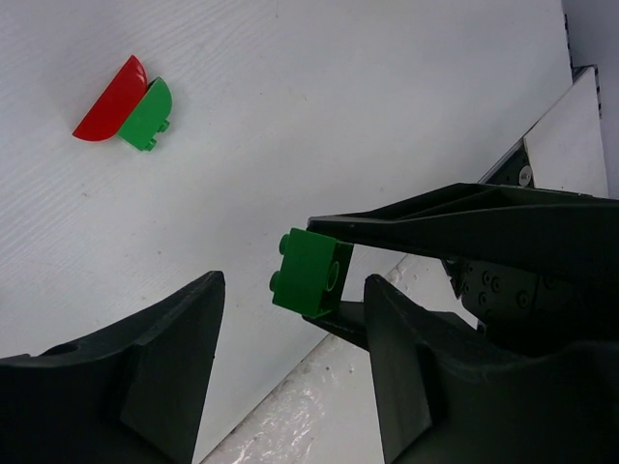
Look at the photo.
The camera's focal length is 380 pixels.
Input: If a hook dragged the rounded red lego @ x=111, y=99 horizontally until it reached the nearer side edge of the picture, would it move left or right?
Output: Left.
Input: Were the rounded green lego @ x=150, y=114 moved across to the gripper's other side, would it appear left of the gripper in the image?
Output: No.
